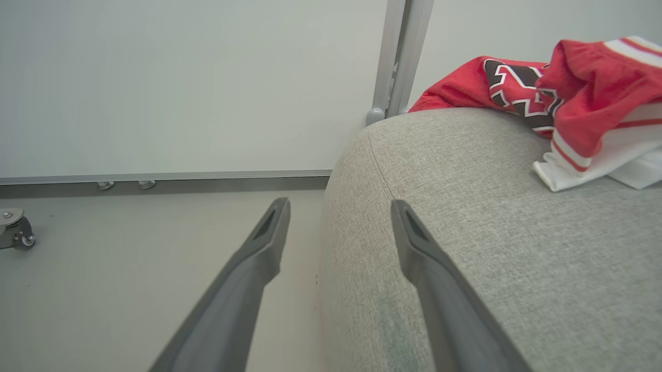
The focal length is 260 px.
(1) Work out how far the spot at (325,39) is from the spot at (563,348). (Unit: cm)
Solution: From the spot at (325,39) to the spot at (563,348) it is 51.2 cm.
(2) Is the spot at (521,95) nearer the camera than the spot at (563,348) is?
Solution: no
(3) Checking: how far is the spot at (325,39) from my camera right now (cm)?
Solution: From the lens, the spot at (325,39) is about 44.8 cm away.
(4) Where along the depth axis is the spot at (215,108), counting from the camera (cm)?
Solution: The spot at (215,108) appears at a camera distance of 50.6 cm.
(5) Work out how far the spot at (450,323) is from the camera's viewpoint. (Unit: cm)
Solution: Measured from the camera, the spot at (450,323) is 6.2 cm away.
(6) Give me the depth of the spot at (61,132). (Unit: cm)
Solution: The camera's distance to the spot at (61,132) comes out to 49.7 cm.
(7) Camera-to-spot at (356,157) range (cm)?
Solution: The camera sees the spot at (356,157) at a depth of 24.8 cm.
